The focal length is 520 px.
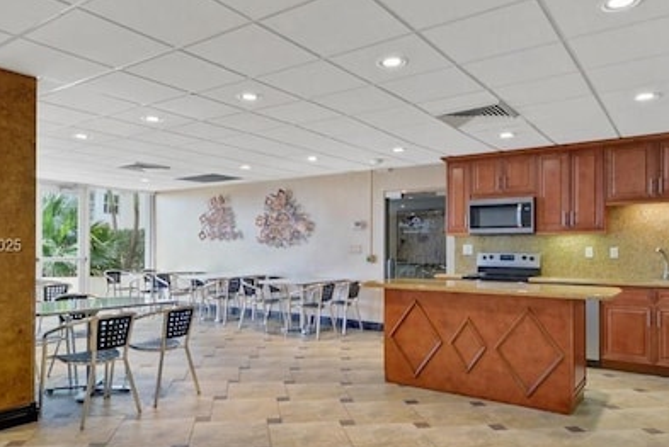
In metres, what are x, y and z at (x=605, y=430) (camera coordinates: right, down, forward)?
(1.92, 1.48, 3.57)

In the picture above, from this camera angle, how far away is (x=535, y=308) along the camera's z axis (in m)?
4.08

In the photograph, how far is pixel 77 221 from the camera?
10.7 metres

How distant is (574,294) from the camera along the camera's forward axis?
3.86 metres

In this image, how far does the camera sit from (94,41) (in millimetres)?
3176

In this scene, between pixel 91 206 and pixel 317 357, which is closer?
pixel 317 357

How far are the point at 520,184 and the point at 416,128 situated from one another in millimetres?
1971

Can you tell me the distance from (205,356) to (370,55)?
421cm

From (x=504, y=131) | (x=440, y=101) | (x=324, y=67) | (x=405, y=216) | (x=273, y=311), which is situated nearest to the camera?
(x=324, y=67)

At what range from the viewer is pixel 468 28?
2891mm

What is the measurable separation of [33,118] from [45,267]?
24.1 feet

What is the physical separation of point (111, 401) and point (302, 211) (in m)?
5.36

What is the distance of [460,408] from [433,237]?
12.9 feet

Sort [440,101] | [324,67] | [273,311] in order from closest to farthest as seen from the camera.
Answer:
[324,67] < [440,101] < [273,311]

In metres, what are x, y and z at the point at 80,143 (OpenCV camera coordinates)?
(-2.99, -0.93, 6.26)

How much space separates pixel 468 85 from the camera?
3.87 m

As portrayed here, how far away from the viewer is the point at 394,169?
814 centimetres

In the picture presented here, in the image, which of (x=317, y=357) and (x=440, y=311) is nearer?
(x=440, y=311)

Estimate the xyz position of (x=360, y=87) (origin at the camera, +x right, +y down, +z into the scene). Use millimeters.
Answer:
(197, -1019, 3953)

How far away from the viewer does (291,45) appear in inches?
124

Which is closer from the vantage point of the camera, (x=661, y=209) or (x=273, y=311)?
(x=661, y=209)

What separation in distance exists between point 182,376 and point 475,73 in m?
3.89

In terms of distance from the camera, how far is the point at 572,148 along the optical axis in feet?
19.8
